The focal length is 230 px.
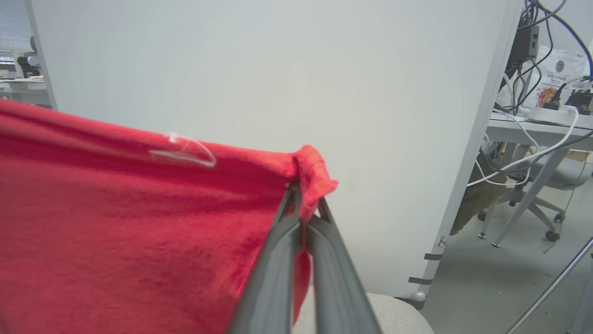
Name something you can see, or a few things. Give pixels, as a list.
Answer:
- chair [552,183]

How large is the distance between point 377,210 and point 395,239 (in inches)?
4.11

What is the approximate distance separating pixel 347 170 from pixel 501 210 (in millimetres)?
2045

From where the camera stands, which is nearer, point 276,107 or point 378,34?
point 378,34

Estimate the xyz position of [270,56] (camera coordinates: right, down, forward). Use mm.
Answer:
(-59, -248, 504)

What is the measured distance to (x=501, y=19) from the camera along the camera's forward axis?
0.41 metres

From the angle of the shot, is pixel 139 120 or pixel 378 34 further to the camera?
pixel 139 120

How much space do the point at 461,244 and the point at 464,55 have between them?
1431 millimetres

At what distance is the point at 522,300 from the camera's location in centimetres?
105.2

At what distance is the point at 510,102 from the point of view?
24.17 inches

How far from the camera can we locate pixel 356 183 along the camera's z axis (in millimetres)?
583

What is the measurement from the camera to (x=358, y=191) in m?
0.59

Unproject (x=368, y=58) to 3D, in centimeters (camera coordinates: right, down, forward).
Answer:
(15.0, -22.9, 47.1)

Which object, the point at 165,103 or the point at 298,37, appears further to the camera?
the point at 165,103

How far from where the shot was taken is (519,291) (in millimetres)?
1103

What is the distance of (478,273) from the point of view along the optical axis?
121.1 cm

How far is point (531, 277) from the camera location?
46.71 inches

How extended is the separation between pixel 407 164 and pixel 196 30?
1.919 ft
